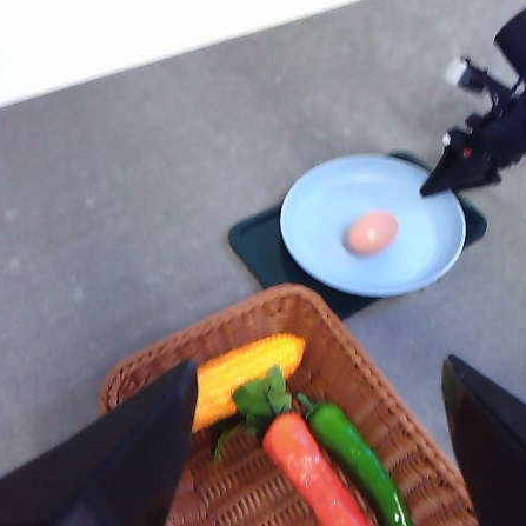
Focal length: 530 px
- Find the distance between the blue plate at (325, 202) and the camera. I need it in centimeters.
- approx. 65.1 centimeters
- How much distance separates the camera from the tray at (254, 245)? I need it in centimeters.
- approx. 60.0 centimeters
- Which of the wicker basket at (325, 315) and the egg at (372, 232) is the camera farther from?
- the egg
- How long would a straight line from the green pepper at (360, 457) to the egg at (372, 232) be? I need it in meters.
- approx. 0.256 meters
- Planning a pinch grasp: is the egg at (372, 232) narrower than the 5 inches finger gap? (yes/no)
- yes
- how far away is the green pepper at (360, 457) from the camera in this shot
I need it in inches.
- approx. 16.3 inches
